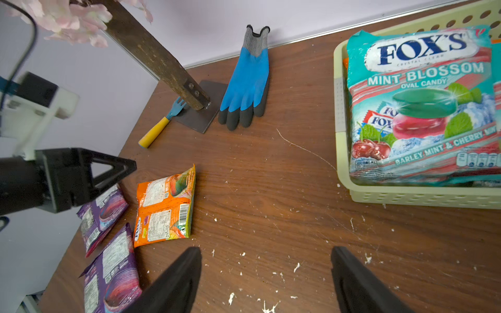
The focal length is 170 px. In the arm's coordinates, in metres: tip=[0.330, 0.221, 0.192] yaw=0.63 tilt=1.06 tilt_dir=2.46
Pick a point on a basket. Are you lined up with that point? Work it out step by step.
Basket: pixel (432, 193)
Spot straight below the gripper: (313, 266)
Gap right in the picture: about 0.131 m
Gap up in the picture: about 0.056 m
Picture right, in the arm's axes = (cos(yaw), sin(yaw)) = (cos(0.63), sin(0.63)) = (0.808, 0.589)
Picture up, in the arm's axes = (-sin(yaw), cos(yaw)) = (-0.589, 0.808)
Move = gap right * picture right + gap up * picture up = 0.131 * (0.808, 0.589) + 0.056 * (-0.589, 0.808) = (0.073, 0.122) m
Goal = tip + move = (0.330, 0.221) + (0.073, 0.122) = (0.403, 0.343) m
Length of the move = sqrt(0.073^2 + 0.122^2) = 0.142 m
Lined up (within 0.02 m)? 0.142 >= 0.02, so no
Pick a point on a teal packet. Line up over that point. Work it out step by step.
Teal packet: pixel (425, 131)
Spot straight below the gripper: (313, 266)
Gap right in the picture: about 0.139 m
Gap up in the picture: about 0.108 m
Picture right, in the arm's axes = (cos(yaw), sin(yaw)) = (cos(0.63), sin(0.63)) = (0.808, 0.589)
Picture up, in the arm's axes = (-sin(yaw), cos(yaw)) = (-0.589, 0.808)
Move = gap right * picture right + gap up * picture up = 0.139 * (0.808, 0.589) + 0.108 * (-0.589, 0.808) = (0.049, 0.169) m
Goal = tip + move = (0.330, 0.221) + (0.049, 0.169) = (0.379, 0.390) m
Length of the move = sqrt(0.049^2 + 0.169^2) = 0.176 m
Lined up already (within 0.02 m)? 0.176 >= 0.02, so no
